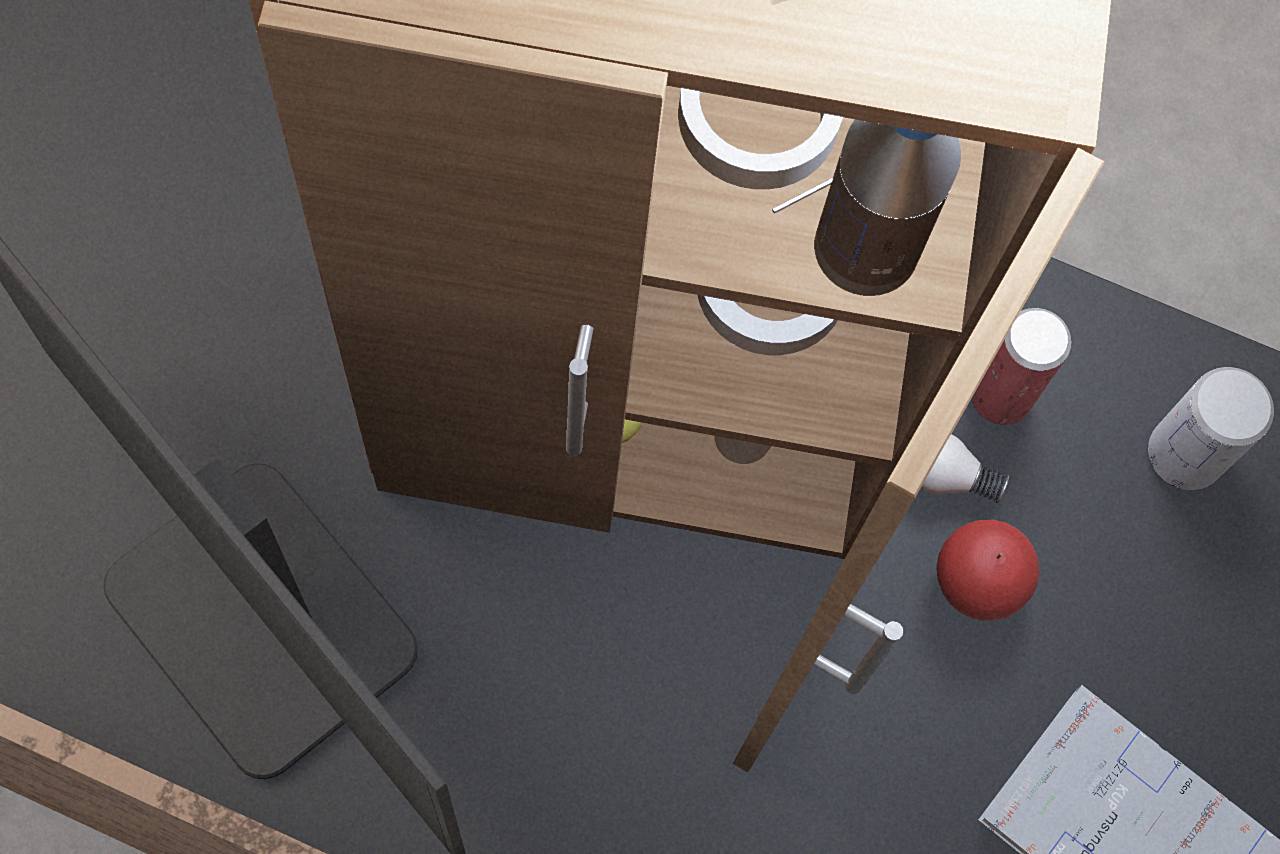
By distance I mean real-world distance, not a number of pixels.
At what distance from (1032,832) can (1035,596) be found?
0.641ft

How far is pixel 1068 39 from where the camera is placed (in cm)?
92.2

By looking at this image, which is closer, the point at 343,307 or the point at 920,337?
the point at 343,307

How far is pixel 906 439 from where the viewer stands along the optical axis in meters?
1.30

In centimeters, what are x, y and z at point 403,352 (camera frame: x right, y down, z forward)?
(-15.6, -4.9, 127.0)

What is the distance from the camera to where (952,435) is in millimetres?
1577

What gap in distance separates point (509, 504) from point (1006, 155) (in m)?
0.60

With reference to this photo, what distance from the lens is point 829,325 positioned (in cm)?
135.4

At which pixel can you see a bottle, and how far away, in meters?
[883, 205], 1.020 meters

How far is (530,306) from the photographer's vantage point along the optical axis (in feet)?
3.81

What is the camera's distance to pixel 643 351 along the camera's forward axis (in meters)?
1.36

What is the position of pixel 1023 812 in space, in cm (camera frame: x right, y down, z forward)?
(29.9, 30.0, 149.6)

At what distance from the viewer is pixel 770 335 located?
1.34 meters

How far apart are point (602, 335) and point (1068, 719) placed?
22.62 inches

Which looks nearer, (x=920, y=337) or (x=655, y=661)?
(x=920, y=337)

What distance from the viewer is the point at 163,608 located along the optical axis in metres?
1.52

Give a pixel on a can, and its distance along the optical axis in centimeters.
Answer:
[1022, 366], 150.3 centimeters

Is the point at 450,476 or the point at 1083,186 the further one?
the point at 450,476

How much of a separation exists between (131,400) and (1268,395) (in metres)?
0.87
